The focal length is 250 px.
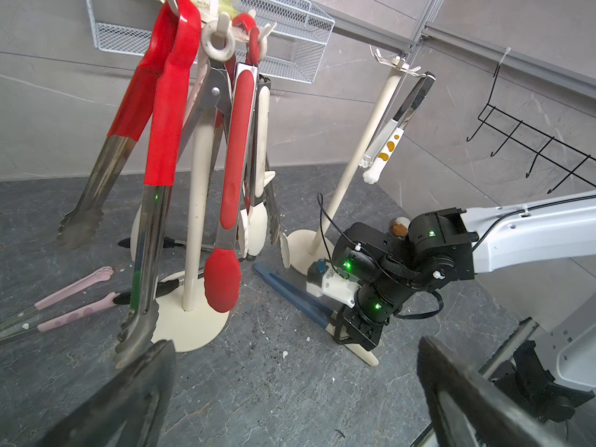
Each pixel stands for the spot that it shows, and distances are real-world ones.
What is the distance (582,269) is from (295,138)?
0.816 meters

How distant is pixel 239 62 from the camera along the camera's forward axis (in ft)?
0.611

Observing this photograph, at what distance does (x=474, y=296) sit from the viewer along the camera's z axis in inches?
26.76

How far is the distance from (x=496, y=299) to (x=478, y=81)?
573 mm

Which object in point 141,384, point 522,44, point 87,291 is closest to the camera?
point 141,384

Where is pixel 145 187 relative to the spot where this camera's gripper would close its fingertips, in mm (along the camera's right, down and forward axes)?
(-118, -73, 95)

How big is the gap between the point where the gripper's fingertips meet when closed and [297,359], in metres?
0.377

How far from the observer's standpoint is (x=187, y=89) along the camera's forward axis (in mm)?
183

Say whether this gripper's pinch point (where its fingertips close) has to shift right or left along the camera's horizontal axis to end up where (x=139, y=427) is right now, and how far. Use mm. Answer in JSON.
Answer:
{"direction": "left", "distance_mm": 50}

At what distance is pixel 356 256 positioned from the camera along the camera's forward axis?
0.348 m

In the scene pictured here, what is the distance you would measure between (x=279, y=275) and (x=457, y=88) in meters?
0.733

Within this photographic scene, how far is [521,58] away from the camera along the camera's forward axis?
23.57 inches

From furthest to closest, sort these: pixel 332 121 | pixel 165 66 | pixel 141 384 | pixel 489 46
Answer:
pixel 332 121 → pixel 489 46 → pixel 165 66 → pixel 141 384

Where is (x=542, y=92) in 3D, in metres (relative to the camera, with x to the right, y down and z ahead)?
(0.586, -0.294, 0.592)

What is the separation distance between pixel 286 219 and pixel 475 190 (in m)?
0.572

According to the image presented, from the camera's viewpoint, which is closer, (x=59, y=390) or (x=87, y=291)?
(x=59, y=390)

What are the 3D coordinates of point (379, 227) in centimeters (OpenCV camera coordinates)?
(25.1, 0.9, 77.2)

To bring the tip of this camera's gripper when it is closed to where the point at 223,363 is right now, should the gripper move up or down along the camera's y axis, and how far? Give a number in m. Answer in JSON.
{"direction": "down", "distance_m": 0.157}

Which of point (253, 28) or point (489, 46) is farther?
point (489, 46)

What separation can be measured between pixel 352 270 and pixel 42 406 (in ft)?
1.367

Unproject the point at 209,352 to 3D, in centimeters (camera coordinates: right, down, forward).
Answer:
(-14.0, 19.1, 40.1)

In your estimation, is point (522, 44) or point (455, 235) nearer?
point (455, 235)

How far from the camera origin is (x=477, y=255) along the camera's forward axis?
0.285 m

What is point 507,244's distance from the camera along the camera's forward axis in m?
0.281

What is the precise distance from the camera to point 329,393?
1.357 feet

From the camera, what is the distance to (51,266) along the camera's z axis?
1.364ft

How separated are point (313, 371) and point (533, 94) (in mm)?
784
